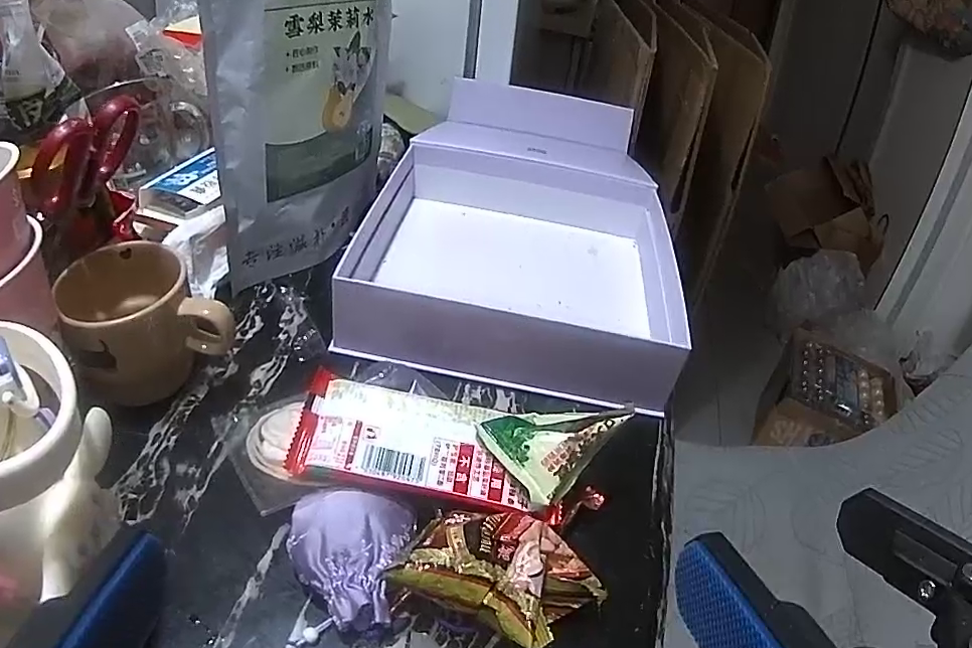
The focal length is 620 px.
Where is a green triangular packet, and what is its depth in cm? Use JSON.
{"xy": [544, 443], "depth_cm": 28.6}
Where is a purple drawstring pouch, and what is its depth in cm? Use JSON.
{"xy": [340, 547], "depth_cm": 26.4}
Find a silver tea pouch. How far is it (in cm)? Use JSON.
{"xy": [298, 75], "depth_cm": 37.5}
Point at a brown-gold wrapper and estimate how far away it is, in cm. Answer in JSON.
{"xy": [499, 574], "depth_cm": 24.6}
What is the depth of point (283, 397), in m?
0.37
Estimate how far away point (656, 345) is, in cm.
34.1
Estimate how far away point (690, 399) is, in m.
1.42
